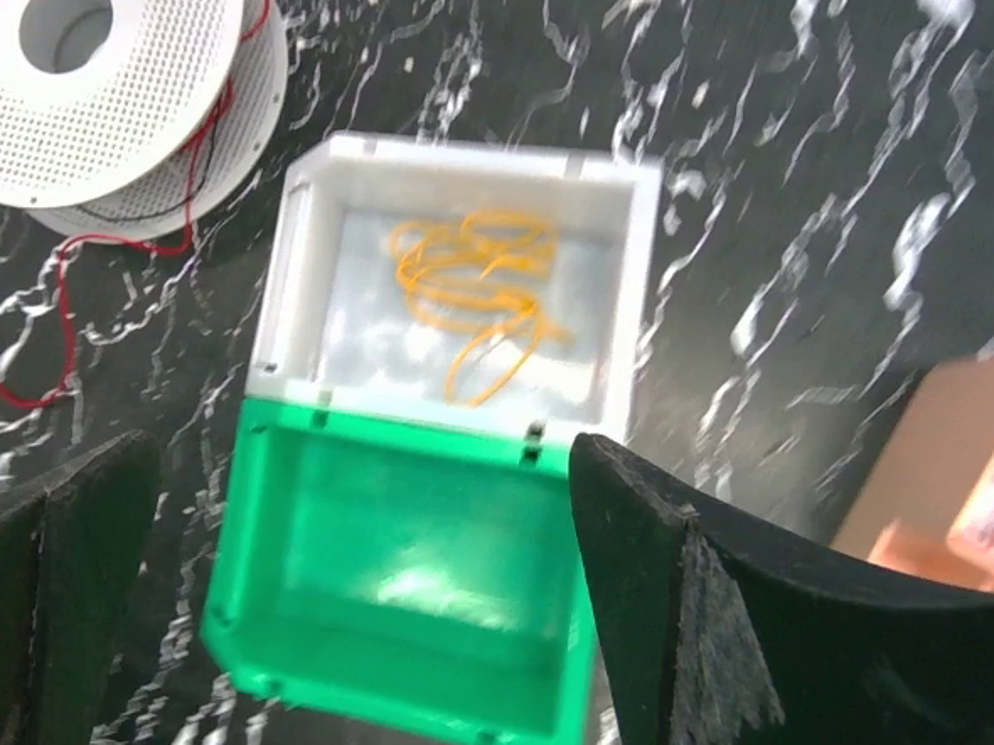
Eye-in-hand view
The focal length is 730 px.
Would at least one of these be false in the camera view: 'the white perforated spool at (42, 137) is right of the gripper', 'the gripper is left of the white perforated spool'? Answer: Yes
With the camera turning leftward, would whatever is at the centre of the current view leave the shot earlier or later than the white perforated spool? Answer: Earlier
